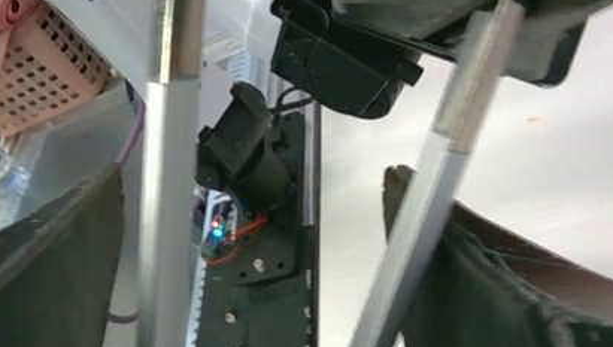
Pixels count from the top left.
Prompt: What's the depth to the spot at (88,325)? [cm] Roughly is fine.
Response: 12

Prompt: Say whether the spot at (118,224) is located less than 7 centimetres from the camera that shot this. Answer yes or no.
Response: No.

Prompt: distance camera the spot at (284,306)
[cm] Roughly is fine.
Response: 57

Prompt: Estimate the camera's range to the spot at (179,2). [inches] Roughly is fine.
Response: 3

